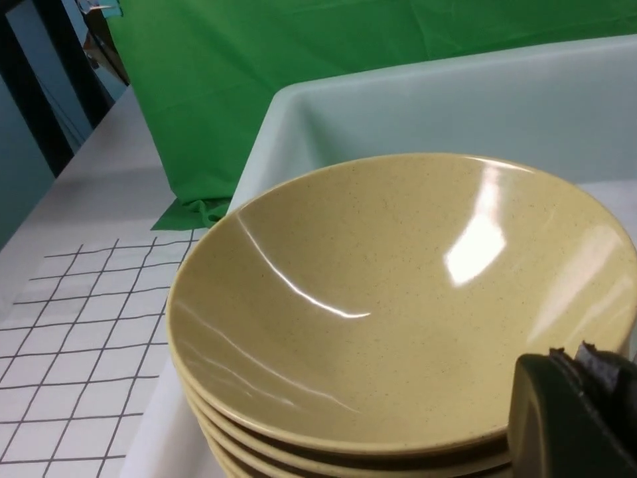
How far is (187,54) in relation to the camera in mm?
649

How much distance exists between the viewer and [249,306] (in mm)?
345

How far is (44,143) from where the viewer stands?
113.5 centimetres

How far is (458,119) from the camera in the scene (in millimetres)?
602

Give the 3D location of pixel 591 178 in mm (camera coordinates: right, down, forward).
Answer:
(286, -63, 622)

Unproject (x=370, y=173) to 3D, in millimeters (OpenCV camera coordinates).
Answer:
(34, -42, 385)

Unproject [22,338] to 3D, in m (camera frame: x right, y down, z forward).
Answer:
(-0.311, 0.105, 0.645)

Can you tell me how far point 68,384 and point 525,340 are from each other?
444mm

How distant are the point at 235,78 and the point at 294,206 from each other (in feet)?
1.07

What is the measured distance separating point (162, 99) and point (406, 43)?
0.28 metres

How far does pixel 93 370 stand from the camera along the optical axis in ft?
1.93

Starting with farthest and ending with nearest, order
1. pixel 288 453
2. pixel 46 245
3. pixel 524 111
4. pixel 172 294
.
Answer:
pixel 46 245, pixel 524 111, pixel 172 294, pixel 288 453

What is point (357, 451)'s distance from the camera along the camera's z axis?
0.686ft

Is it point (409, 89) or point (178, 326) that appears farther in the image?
point (409, 89)

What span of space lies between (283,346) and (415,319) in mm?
83

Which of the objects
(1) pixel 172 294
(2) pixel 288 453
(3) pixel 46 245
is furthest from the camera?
(3) pixel 46 245

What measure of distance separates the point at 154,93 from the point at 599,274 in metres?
0.54

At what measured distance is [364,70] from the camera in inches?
24.90

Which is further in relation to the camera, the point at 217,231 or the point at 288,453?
the point at 217,231

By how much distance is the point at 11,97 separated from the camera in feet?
3.54

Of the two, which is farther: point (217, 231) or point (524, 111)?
point (524, 111)

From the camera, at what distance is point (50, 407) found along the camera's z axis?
0.56 m

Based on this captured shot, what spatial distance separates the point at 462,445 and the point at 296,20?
1.663ft
